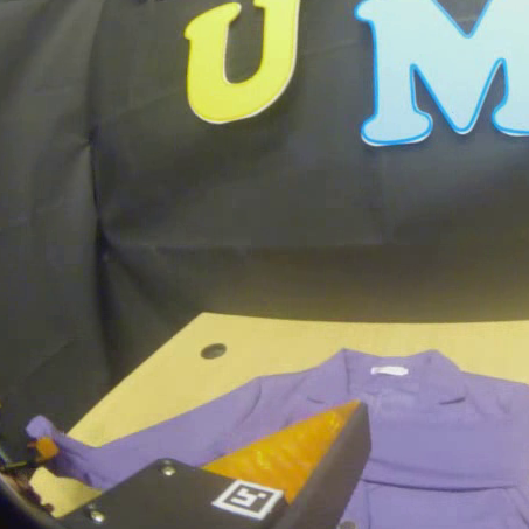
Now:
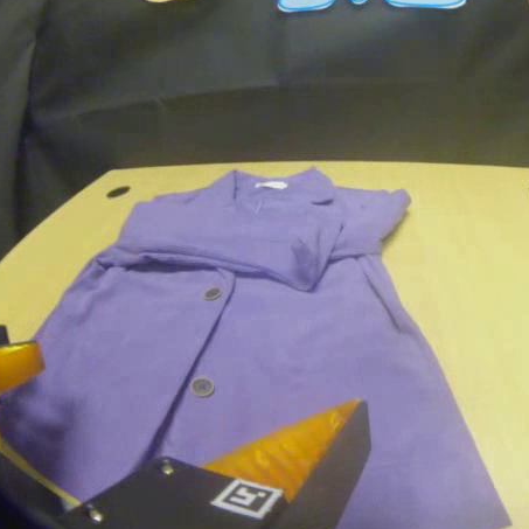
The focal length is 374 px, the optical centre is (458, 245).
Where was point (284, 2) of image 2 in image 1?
[368, 133]
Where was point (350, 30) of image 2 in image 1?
[459, 170]
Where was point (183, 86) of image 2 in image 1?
[264, 234]
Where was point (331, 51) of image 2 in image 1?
[439, 197]
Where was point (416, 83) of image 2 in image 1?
out of view
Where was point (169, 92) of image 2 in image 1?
[248, 238]
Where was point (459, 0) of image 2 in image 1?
out of view
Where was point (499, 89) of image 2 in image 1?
out of view
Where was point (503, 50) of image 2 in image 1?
out of view
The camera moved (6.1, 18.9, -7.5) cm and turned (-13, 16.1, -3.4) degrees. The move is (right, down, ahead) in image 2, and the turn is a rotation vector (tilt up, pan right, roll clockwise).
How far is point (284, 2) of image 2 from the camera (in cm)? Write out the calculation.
Match in image 1: (368, 133)
Lens distortion: too large to triangulate
Estimated depth: about 48.1 cm
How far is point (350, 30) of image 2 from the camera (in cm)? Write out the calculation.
Match in image 1: (459, 170)
Lens distortion: too large to triangulate
Estimated depth: about 54.1 cm
